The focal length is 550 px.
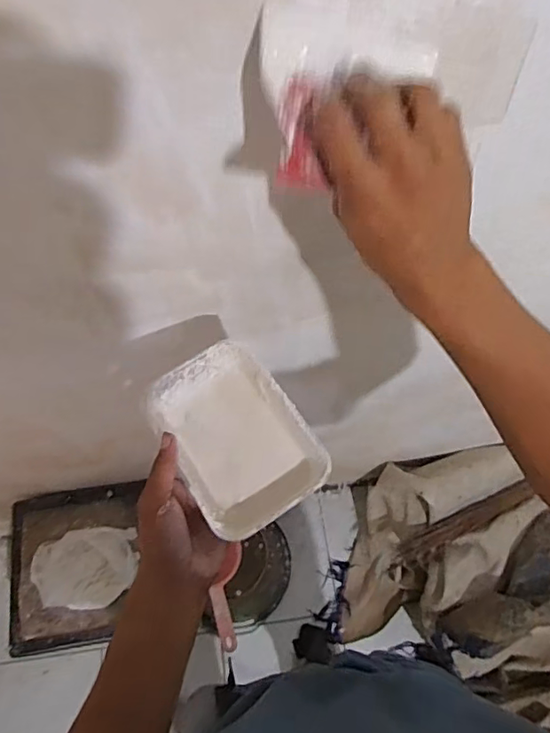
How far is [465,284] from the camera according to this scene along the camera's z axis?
349mm

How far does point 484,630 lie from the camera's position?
1.027m

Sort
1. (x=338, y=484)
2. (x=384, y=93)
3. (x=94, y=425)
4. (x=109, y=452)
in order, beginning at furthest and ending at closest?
(x=338, y=484) → (x=109, y=452) → (x=94, y=425) → (x=384, y=93)

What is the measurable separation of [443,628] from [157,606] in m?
0.878

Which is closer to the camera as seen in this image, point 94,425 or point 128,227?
point 128,227

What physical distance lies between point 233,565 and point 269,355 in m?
0.534

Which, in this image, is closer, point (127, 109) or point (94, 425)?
point (127, 109)

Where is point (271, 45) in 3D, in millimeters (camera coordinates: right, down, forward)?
(-2, -197, 337)

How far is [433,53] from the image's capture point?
1.234 feet

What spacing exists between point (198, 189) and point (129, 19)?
146 mm

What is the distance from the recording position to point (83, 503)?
1.092m

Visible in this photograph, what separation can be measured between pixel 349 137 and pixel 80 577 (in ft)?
3.056

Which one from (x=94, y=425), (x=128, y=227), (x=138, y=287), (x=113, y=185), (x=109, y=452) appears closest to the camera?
(x=113, y=185)

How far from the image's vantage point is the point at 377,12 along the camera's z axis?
349 millimetres

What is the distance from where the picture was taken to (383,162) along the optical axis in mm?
318

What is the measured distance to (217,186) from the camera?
461 mm

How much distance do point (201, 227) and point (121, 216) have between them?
72 mm

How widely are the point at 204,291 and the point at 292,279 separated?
0.314ft

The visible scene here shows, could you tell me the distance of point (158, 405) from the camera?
0.529 m

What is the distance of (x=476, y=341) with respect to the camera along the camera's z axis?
352mm

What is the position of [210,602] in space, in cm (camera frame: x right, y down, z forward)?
(-12.7, 46.5, 108.0)

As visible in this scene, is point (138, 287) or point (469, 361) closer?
point (469, 361)

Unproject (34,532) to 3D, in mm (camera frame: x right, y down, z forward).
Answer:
(-473, 326, 1077)
